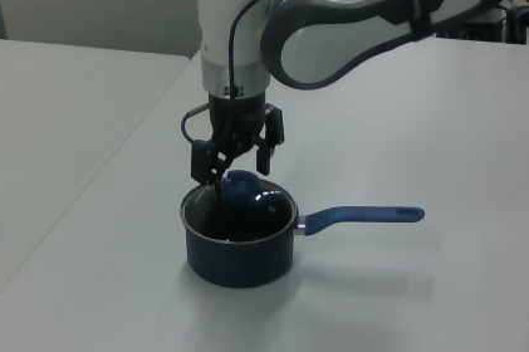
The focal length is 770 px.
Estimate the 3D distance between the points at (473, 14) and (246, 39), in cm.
24.8
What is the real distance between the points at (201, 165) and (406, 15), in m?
0.328
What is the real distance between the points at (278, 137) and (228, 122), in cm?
12.1
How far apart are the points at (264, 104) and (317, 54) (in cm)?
19.0
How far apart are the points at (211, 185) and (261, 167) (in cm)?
10.1
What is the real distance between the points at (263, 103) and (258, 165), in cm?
14.3
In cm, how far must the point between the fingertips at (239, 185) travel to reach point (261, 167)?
4.4
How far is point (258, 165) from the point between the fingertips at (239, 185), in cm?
4.5
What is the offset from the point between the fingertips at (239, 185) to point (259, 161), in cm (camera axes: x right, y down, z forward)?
3.0, -3.5, 1.0
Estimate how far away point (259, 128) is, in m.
1.039
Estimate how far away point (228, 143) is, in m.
1.014
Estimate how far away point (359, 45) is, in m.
0.802
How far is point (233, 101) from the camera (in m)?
0.965
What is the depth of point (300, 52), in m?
0.801
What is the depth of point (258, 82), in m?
0.941
